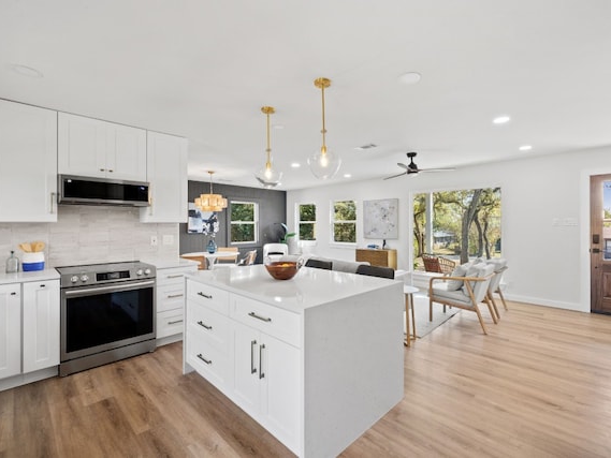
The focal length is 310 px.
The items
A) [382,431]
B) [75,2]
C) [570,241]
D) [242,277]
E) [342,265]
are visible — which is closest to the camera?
[75,2]

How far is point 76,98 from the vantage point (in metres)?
2.79

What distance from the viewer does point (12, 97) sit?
2.79 meters

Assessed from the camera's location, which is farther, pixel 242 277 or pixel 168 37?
pixel 242 277

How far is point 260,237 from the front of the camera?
8972mm

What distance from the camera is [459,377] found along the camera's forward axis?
8.65 feet

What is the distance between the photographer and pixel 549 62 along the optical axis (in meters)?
2.05

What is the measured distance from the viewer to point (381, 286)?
207 cm

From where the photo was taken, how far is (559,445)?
1783 millimetres

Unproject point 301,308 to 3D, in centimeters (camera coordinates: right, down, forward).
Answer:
(-2, 41, 159)

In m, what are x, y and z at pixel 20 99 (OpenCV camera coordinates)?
(-2.48, -1.14, 2.83)

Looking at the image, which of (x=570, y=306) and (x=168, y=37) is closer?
(x=168, y=37)

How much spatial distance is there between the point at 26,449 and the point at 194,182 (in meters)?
6.27

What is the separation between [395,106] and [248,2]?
1.71 m

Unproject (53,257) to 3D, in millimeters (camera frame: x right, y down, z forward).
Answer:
(-2566, 295, 3290)

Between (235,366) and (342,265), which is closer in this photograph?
(235,366)

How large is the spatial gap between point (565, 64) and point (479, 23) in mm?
941

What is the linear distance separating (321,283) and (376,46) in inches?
62.7

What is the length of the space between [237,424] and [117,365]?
1.63 metres

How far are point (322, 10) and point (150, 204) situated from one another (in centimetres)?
287

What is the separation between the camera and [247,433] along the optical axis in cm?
200

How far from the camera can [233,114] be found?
10.3 feet

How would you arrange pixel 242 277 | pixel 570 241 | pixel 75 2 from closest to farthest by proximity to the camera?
pixel 75 2 < pixel 242 277 < pixel 570 241
